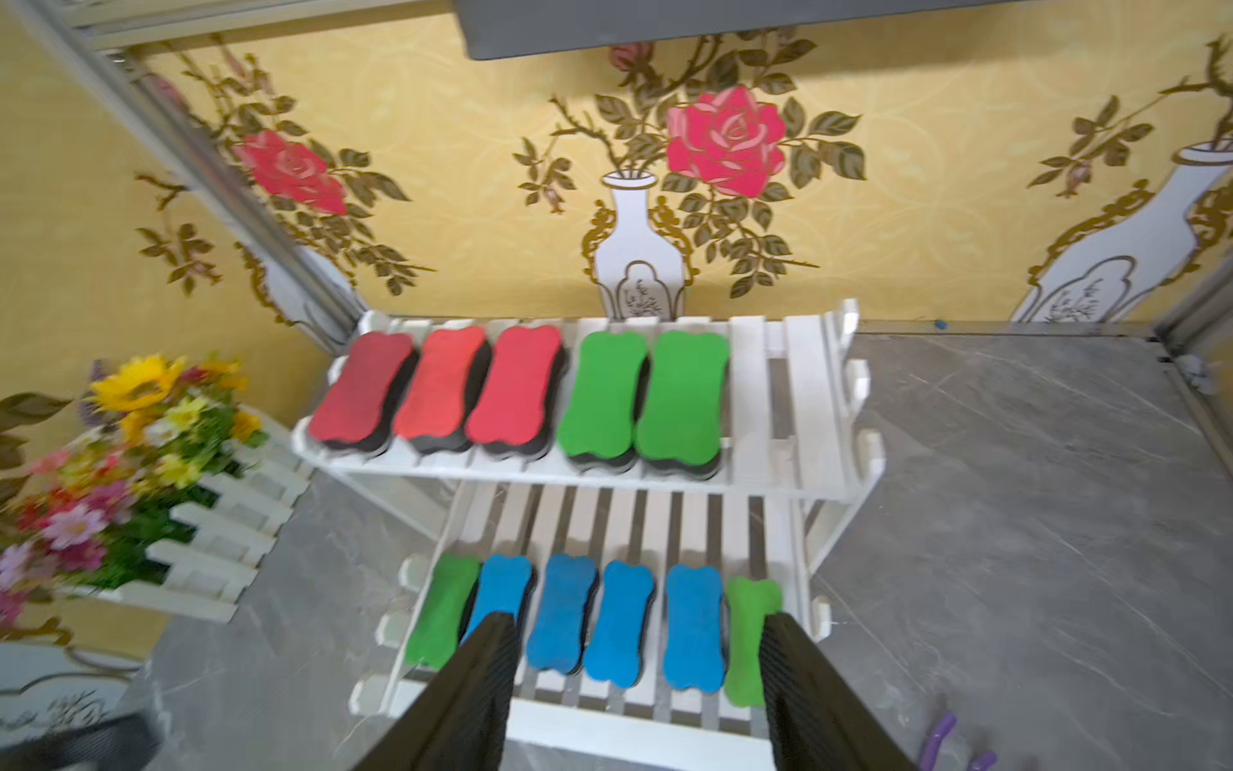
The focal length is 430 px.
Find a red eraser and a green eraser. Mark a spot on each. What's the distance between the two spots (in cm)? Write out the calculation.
Red eraser: pixel (353, 416), depth ~ 23.3 cm
Green eraser: pixel (755, 598), depth ~ 29.0 cm
Gap in the image plane ~ 26.1 cm
Depth gap = 29.0 - 23.3 = 5.7 cm
Total distance = sqrt(gap in the image plane**2 + depth gap**2) = sqrt(26.1**2 + 5.7**2) = 26.7 cm
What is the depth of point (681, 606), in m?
0.294
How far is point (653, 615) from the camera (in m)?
0.309
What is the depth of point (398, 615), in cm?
30.6
